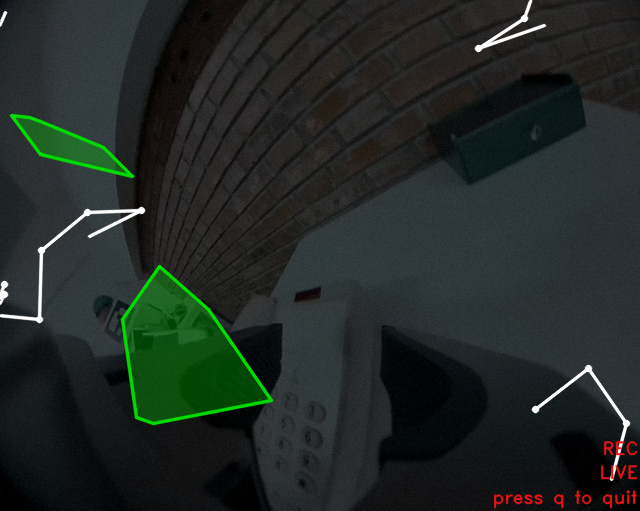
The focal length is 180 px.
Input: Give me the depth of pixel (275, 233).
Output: approximately 59.3 cm
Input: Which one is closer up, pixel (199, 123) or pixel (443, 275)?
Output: pixel (443, 275)
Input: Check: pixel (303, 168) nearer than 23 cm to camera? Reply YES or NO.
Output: NO
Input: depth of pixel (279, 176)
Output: approximately 44.0 cm
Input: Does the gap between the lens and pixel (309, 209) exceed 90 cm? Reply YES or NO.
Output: NO
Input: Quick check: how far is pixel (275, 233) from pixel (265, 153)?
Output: approximately 26.6 cm
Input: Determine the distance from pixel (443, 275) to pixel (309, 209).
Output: approximately 38.4 cm
